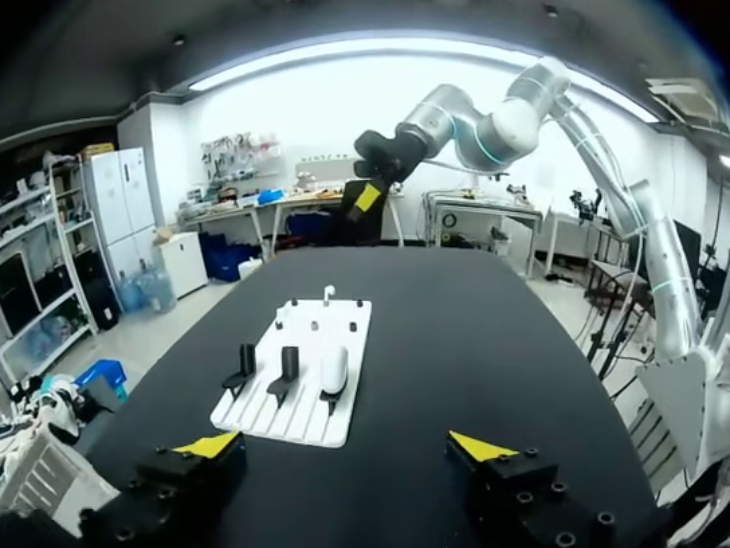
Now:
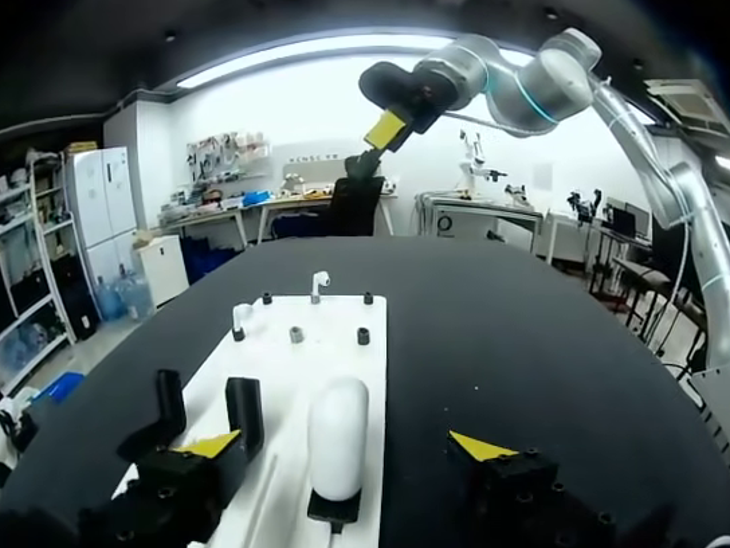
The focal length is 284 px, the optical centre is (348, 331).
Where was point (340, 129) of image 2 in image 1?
[349, 130]
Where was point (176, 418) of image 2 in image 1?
[252, 370]
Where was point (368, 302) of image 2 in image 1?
[359, 305]
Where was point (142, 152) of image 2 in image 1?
[158, 152]
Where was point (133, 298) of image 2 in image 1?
[155, 291]
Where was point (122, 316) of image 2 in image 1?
[144, 307]
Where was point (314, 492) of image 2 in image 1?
[323, 391]
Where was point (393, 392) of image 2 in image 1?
[367, 358]
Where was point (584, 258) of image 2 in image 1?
[585, 254]
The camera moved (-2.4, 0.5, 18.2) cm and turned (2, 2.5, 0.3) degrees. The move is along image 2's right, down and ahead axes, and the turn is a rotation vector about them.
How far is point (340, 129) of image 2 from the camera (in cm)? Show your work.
Match in image 1: (349, 130)
Lens distortion: too large to triangulate
Depth ≈ 245.1 cm
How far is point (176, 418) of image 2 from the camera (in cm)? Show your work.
Match in image 1: (252, 370)
Lens distortion: too large to triangulate
Depth ≈ 15.3 cm
